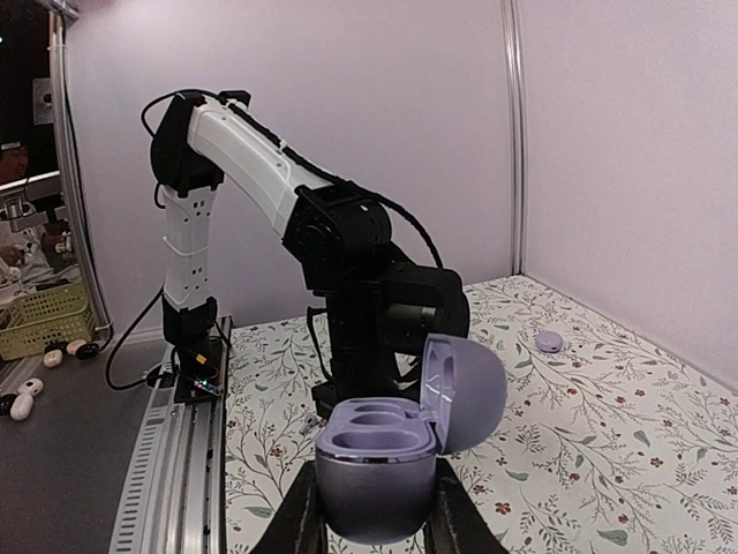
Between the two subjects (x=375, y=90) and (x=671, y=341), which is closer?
(x=671, y=341)

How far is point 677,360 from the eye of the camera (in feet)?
1.665

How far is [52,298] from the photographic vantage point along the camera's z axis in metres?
0.813

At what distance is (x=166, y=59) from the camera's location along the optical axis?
630 mm

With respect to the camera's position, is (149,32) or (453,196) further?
(453,196)

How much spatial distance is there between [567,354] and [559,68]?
0.593 metres

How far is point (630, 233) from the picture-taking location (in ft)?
2.042

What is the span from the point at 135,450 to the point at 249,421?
17.0 cm

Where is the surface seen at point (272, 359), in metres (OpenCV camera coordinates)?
(-0.168, 0.146, 0.656)

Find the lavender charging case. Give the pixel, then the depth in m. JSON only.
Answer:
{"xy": [392, 468], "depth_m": 0.071}

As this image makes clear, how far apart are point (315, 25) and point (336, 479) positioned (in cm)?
84.0

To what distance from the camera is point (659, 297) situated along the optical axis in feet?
1.882

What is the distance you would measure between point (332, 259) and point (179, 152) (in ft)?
0.793

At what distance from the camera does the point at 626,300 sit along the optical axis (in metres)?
0.652

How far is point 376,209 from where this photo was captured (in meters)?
0.333

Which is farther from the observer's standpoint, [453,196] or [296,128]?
[453,196]

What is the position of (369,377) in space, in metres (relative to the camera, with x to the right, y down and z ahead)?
(0.000, 0.091, 0.339)

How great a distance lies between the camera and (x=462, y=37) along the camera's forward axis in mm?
788
